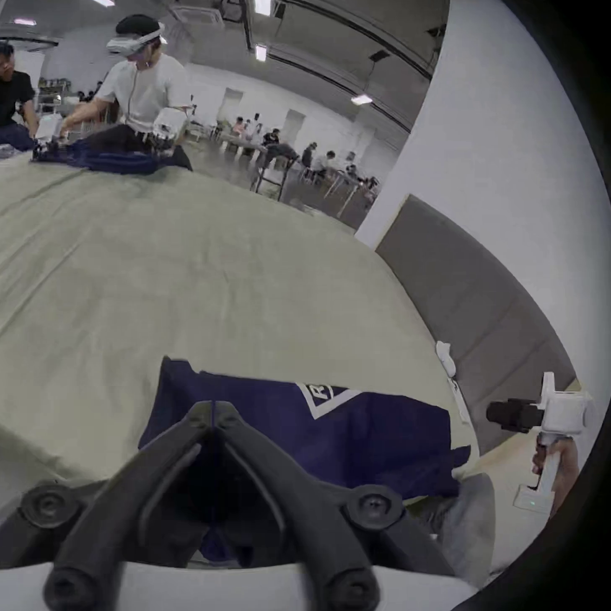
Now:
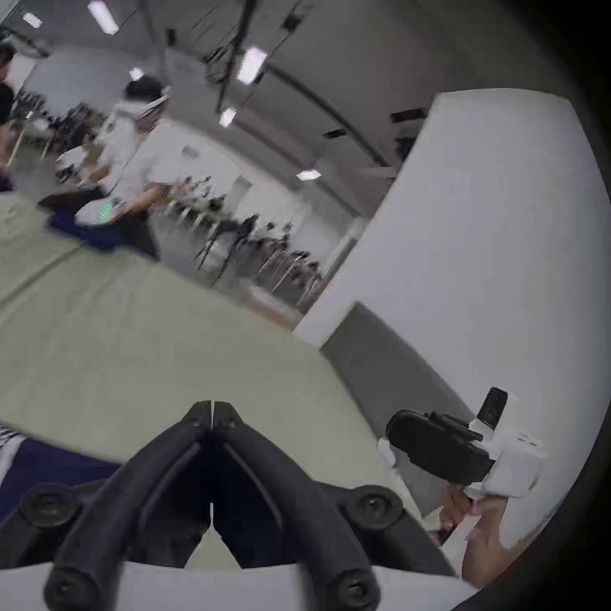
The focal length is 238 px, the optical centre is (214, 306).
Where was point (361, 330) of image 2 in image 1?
[415, 223]
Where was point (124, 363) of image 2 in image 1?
[129, 222]
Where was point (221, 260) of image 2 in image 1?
[277, 185]
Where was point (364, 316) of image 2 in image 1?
[417, 209]
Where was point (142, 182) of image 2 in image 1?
[161, 111]
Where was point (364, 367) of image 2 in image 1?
[420, 263]
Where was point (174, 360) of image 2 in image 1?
[182, 223]
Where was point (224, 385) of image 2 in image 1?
[234, 245]
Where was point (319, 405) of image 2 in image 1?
[360, 288]
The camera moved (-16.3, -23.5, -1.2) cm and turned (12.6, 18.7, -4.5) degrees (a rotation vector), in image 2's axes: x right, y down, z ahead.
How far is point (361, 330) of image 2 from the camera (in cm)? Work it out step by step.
Match in image 1: (415, 223)
Lens distortion: too large to triangulate
Depth by eye ~ 113.0 cm
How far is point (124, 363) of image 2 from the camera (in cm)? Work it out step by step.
Match in image 1: (129, 222)
Lens distortion: too large to triangulate
Depth by eye ~ 47.9 cm
